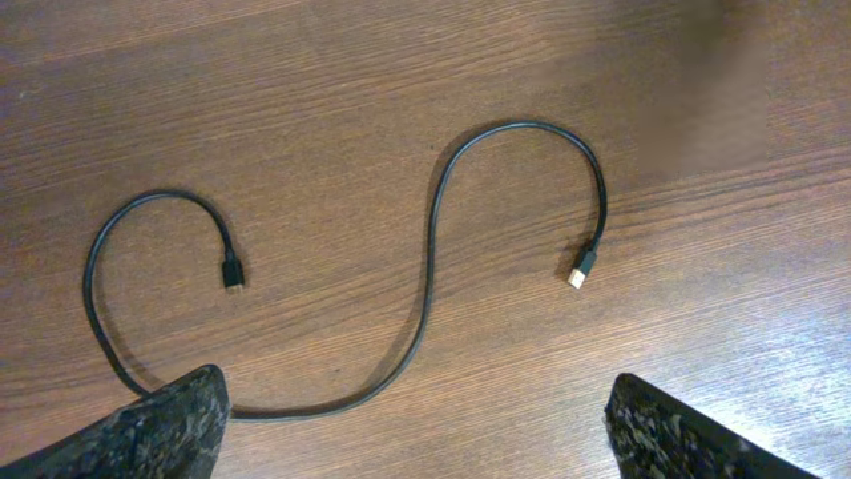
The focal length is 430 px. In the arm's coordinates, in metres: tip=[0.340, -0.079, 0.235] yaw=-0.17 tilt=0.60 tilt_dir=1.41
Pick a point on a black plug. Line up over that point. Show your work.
Black plug: pixel (236, 280)
Where the gripper would land: (426, 330)
Gap right in the picture ≈ -0.150 m
Gap up in the picture ≈ 0.036 m
Picture right, in the arm's axes = (cos(yaw), sin(yaw)) = (cos(-0.17), sin(-0.17)) = (0.986, -0.169)
Picture up, in the arm's axes = (-sin(yaw), cos(yaw)) = (0.169, 0.986)
Move = gap right × picture right + gap up × picture up = -0.150 × (0.986, -0.169) + 0.036 × (0.169, 0.986) = (-0.142, 0.061) m
New position = tip + move = (0.340, -0.079) + (-0.142, 0.061) = (0.198, -0.018) m
Length of the move = √((-0.142)² + 0.061²) = 0.155 m
Lined up before moving (within 0.02 m)? 0.155 ≥ 0.02, so no
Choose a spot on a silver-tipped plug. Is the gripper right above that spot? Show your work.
Silver-tipped plug: pixel (579, 277)
Where the gripper would land: (426, 330)
Gap right in the picture ≈ 0.118 m
Gap up in the picture ≈ 0.042 m
Picture right, in the arm's axes = (cos(yaw), sin(yaw)) = (cos(-0.17), sin(-0.17)) = (0.986, -0.169)
Picture up, in the arm's axes = (-sin(yaw), cos(yaw)) = (0.169, 0.986)
Move = gap right × picture right + gap up × picture up = 0.118 × (0.986, -0.169) + 0.042 × (0.169, 0.986) = (0.123, 0.021) m
New position = tip + move = (0.340, -0.079) + (0.123, 0.021) = (0.463, -0.058) m
Length of the move = √(0.123² + 0.021²) = 0.125 m
Lined up (within 0.02 m)? 0.125 ≥ 0.02, so no
